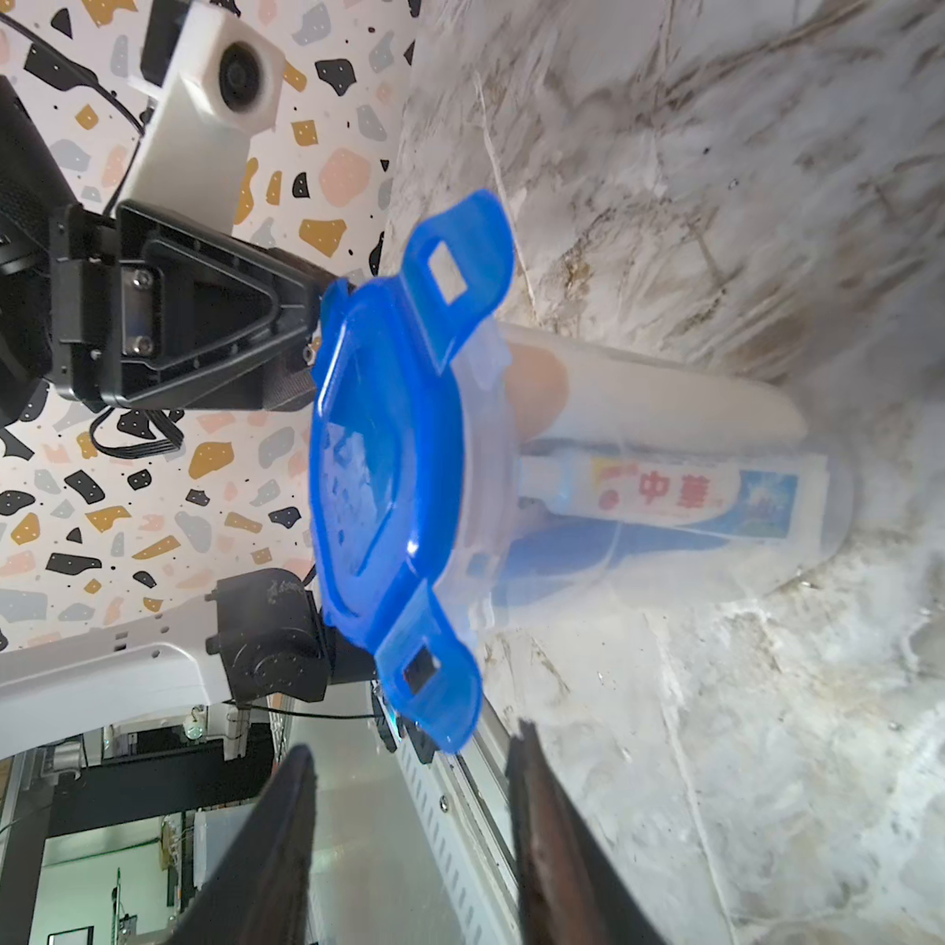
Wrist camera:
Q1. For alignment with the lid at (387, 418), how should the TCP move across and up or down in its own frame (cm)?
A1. 0.6 centimeters to the left / 4.8 centimeters up.

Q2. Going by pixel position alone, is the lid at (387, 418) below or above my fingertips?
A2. Above.

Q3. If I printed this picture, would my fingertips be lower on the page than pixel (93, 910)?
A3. No.

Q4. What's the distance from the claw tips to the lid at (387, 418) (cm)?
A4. Roughly 6.2 centimeters.

